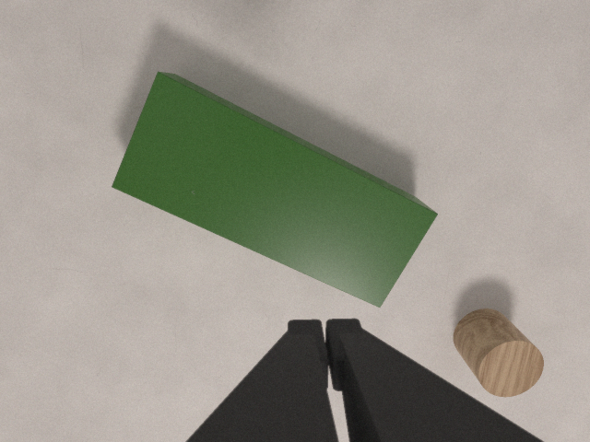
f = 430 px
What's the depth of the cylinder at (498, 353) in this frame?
About 21.4 centimeters from the camera.
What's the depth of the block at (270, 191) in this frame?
About 18.4 centimeters from the camera.
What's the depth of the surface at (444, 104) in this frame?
About 20.9 centimeters from the camera.
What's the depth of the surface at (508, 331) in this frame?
About 22.1 centimeters from the camera.
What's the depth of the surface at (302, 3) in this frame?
About 19.2 centimeters from the camera.
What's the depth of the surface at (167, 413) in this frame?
About 25.3 centimeters from the camera.
